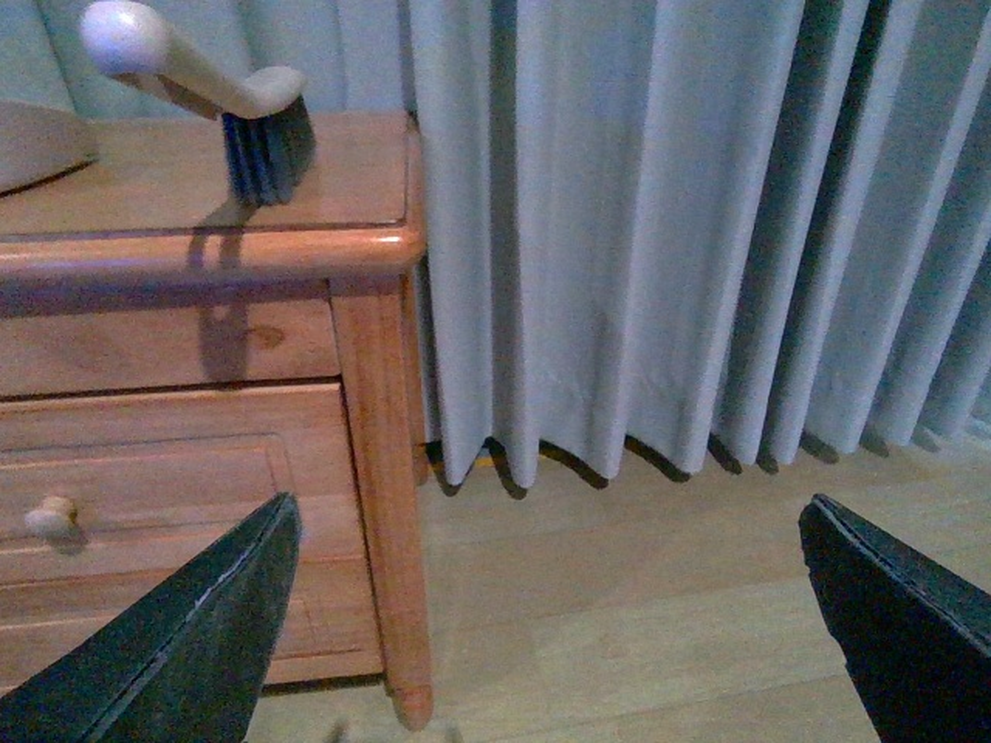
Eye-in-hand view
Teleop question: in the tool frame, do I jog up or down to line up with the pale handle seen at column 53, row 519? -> down
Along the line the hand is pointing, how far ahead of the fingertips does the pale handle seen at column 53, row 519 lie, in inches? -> 8.2 in
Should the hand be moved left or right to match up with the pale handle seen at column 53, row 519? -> left
